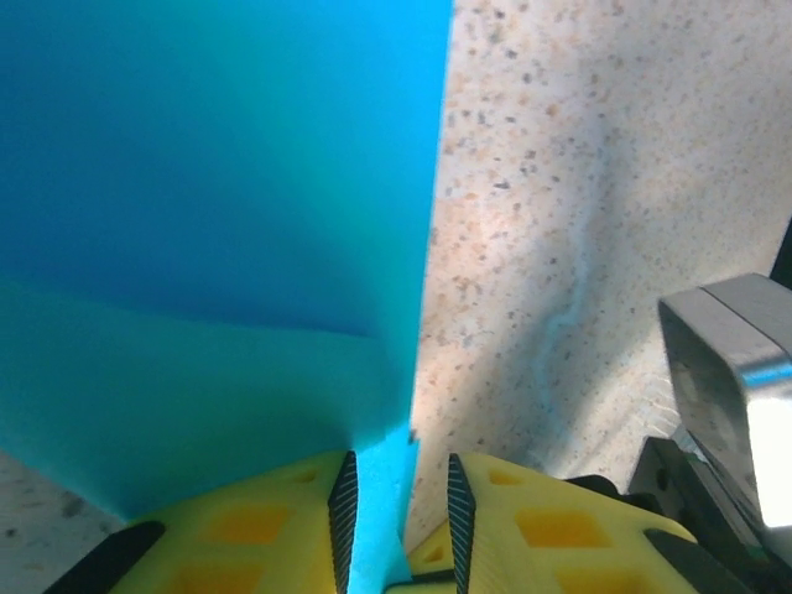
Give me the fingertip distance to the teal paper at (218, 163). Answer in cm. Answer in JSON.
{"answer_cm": 6.5}

